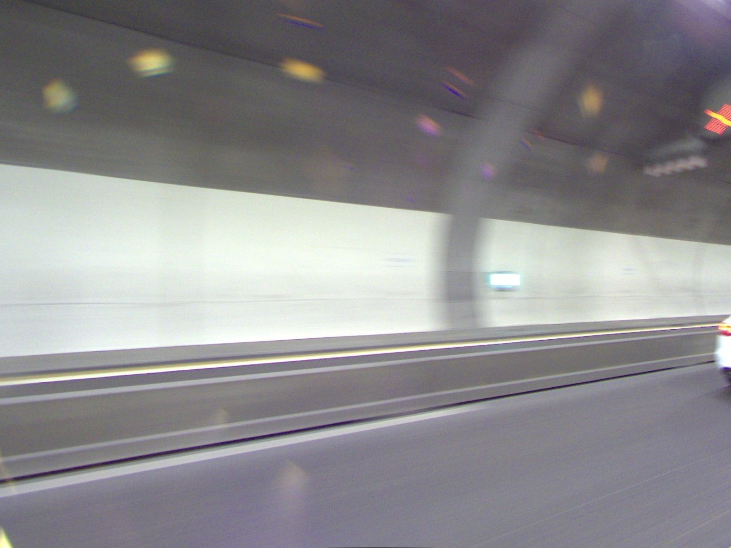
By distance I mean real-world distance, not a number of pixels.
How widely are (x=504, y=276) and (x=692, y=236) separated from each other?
34.8 ft

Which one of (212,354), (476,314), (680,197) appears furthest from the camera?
(680,197)

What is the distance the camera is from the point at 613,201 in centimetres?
1445

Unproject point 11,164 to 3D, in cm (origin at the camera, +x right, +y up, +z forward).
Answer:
(-563, 168, 740)

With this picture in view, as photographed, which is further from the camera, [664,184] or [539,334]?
[664,184]

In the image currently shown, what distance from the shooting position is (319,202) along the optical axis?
9991mm

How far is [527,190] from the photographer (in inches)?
494

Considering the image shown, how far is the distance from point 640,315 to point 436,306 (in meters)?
9.31

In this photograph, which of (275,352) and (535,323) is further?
(535,323)

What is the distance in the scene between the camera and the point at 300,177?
9.58 meters

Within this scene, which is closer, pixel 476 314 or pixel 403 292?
pixel 403 292

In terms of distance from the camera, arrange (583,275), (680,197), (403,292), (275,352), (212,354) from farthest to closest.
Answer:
(680,197) > (583,275) > (403,292) > (275,352) > (212,354)

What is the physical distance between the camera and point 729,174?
16.1 m

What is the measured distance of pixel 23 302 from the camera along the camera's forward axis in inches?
302

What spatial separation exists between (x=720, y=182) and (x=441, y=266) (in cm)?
1250

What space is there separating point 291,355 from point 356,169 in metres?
4.33

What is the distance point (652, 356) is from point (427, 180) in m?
6.05

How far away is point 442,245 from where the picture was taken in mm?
11865

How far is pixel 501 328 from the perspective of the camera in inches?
478

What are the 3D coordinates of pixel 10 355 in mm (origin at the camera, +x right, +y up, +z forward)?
(-5618, -1244, 7342)

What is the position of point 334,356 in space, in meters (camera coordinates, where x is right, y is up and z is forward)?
(-0.55, -1.41, 7.97)

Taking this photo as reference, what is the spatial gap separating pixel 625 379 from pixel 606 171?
8.93 metres

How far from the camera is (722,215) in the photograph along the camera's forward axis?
58.9ft
